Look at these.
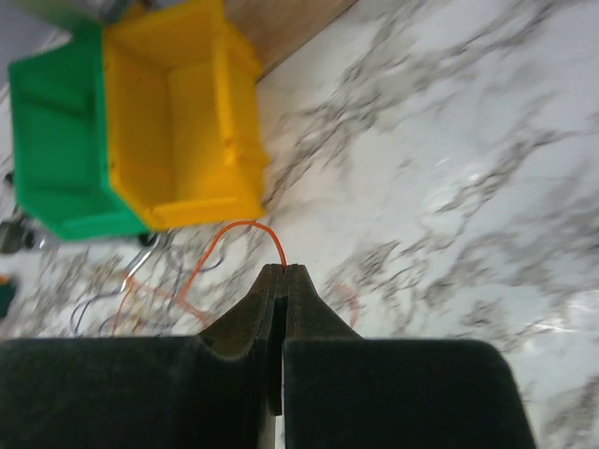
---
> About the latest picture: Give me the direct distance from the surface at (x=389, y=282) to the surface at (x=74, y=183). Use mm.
354mm
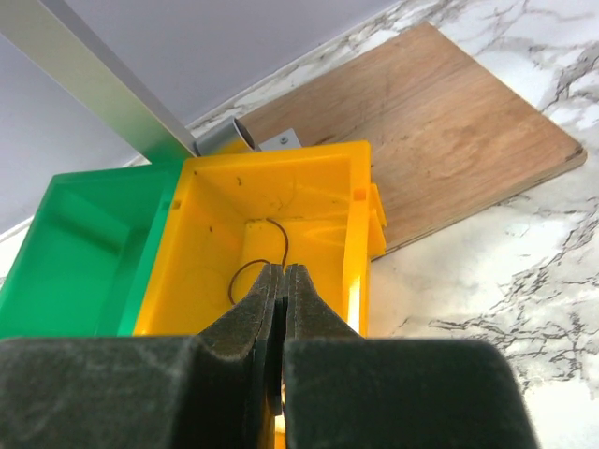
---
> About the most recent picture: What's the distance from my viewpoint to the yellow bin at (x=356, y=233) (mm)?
179mm
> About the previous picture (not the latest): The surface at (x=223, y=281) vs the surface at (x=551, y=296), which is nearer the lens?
the surface at (x=551, y=296)
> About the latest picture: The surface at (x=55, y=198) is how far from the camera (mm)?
272mm
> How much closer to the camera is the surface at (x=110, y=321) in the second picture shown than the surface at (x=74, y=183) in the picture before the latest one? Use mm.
112mm
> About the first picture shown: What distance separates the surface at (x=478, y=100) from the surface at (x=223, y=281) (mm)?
283mm
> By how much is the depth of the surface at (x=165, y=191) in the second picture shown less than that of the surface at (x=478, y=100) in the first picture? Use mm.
63mm
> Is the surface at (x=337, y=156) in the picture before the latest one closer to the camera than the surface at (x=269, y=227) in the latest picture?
no
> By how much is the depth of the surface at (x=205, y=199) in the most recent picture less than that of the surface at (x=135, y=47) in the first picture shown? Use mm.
92mm
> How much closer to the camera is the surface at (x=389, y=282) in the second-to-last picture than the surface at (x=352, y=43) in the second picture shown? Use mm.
113mm
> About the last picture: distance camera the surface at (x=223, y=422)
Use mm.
51mm
